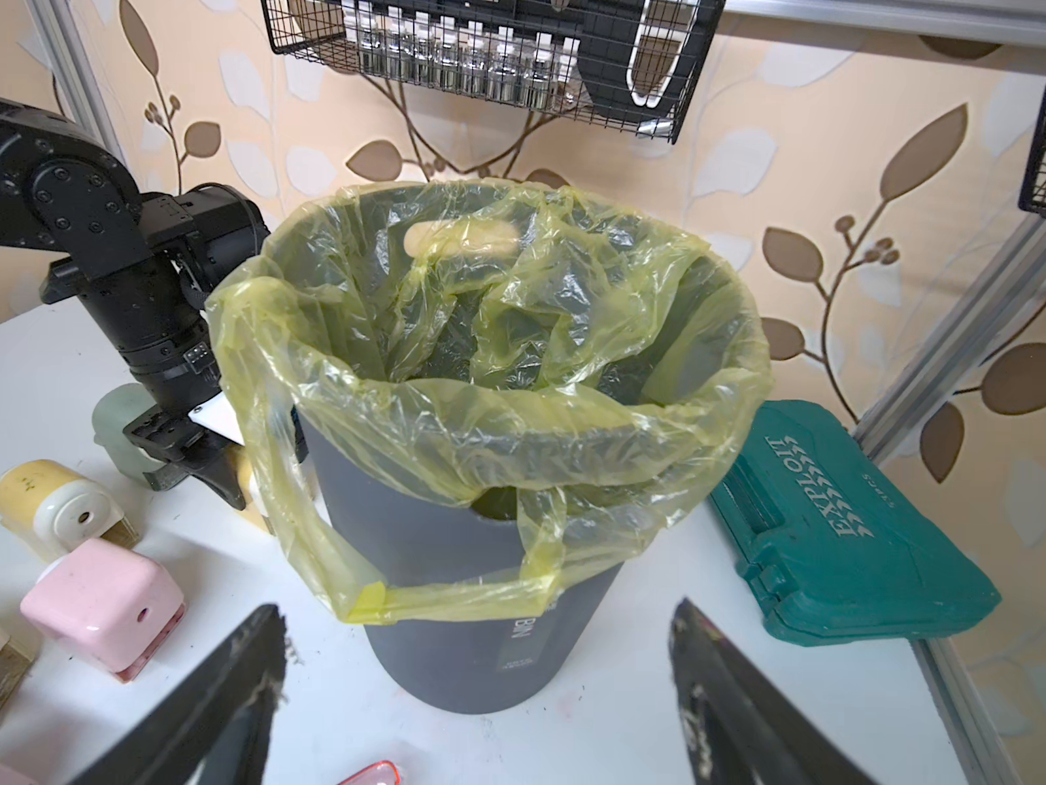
I'd like to know the width of the yellow-green bag seen at 486,407. Report lengths in cm. Roughly is fine. Tell me briefly.
=> Maybe 21 centimeters.
From the camera, how far is the yellow-green bag seen at 486,407? Report lengths in cm. Roughly is fine. Tell me briefly.
=> Somewhere near 13 centimeters.
